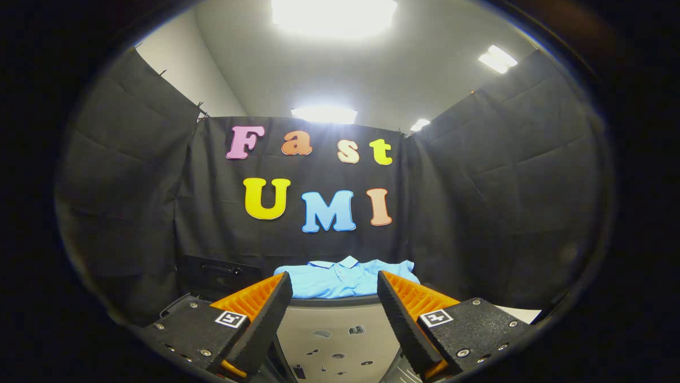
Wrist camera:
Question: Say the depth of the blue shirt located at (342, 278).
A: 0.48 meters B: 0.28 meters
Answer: A

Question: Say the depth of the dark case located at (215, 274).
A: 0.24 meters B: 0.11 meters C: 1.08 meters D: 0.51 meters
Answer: D

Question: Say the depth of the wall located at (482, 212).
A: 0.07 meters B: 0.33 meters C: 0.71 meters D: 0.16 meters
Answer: C

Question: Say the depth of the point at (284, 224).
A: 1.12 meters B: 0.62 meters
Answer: A

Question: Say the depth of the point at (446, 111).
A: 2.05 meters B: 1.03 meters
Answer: B

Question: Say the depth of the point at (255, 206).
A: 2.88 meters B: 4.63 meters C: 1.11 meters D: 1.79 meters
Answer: C

